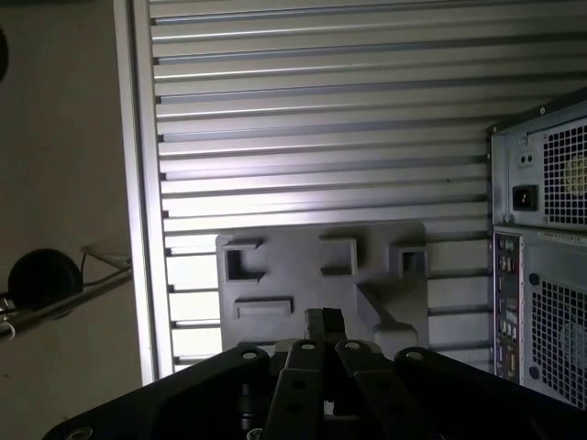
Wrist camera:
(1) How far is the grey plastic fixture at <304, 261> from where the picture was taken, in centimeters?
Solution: Roughly 37.4 cm
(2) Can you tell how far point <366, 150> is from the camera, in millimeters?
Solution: Roughly 372 mm
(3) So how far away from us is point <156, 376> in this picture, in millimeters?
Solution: Roughly 390 mm
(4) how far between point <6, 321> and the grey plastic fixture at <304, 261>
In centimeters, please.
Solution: Roughly 40.5 cm
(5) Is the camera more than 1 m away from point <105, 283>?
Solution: No
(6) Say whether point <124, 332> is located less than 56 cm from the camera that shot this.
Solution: No
